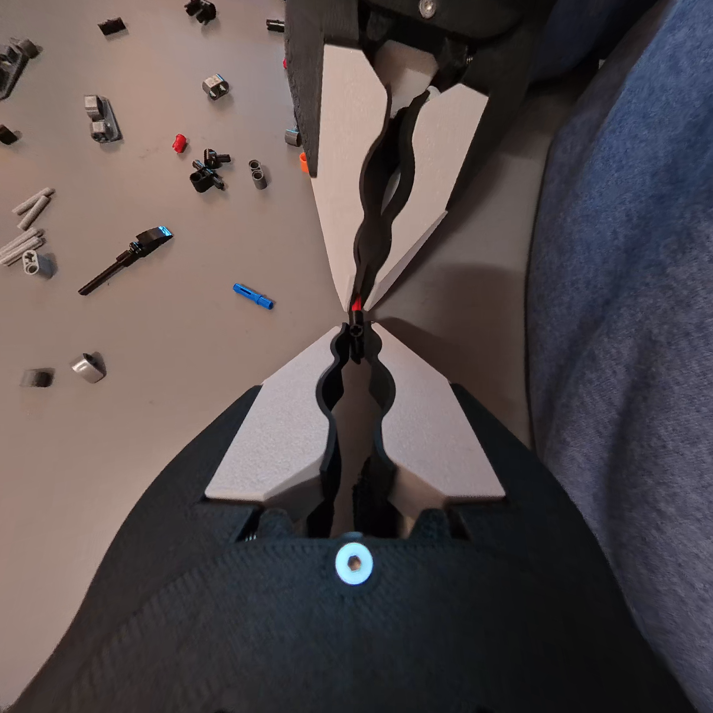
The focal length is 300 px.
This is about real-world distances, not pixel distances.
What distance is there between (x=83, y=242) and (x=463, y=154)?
213 millimetres

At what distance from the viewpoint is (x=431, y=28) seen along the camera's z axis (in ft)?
0.34

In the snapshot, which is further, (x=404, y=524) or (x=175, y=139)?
(x=175, y=139)

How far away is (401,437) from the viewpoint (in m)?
0.08

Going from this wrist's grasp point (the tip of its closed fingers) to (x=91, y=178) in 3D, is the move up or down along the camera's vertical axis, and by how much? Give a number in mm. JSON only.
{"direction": "up", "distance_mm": 95}

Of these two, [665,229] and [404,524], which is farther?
[404,524]

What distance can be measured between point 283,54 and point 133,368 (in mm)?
237

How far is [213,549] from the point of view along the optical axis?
0.05m

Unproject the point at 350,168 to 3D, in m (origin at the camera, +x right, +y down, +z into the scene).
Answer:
(-0.002, -0.076, 0.122)

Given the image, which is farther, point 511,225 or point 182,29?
point 182,29

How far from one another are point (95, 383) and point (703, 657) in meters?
0.27

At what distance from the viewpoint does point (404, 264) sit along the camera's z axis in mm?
148

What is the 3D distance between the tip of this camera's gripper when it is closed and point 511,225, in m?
0.12

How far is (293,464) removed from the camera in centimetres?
7.0

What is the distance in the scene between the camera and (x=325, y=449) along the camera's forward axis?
7.3cm

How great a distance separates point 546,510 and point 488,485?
11 millimetres

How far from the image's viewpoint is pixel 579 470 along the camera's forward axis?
0.12 metres

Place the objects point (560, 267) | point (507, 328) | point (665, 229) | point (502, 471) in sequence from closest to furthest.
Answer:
1. point (502, 471)
2. point (665, 229)
3. point (560, 267)
4. point (507, 328)

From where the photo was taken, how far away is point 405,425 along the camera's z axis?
0.261 feet

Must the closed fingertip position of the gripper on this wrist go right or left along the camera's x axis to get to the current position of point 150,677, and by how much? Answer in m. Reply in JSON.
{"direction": "left", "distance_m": 0.027}

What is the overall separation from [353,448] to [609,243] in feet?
0.48

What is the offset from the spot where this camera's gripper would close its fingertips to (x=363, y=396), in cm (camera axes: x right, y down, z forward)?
(0.4, 3.7, 1.3)

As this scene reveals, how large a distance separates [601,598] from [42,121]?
1.118ft

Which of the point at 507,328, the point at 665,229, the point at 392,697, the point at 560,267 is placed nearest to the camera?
the point at 392,697

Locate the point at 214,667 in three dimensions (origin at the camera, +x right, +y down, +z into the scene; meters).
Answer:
(-0.019, 0.041, 0.039)

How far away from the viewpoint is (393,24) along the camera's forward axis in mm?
104

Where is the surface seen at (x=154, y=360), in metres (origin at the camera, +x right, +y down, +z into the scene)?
(-0.111, 0.002, 0.164)
